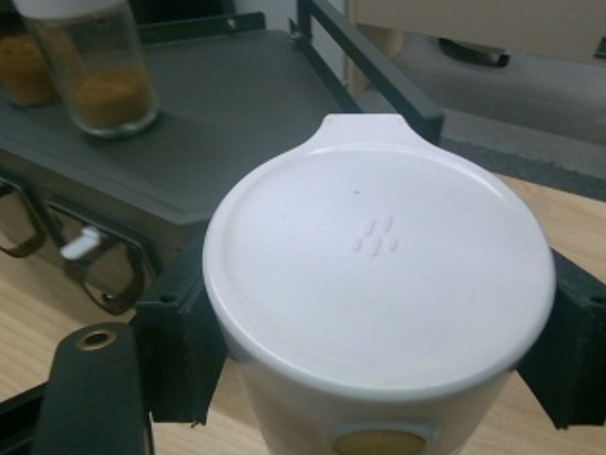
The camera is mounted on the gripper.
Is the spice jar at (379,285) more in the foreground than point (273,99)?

Yes

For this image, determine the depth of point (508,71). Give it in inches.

Roughly 77.6 in

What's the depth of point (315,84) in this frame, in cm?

Roughly 37.1 cm

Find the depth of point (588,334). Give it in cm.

Roughly 6.7 cm

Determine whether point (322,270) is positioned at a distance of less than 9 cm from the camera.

Yes

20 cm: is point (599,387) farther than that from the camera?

No

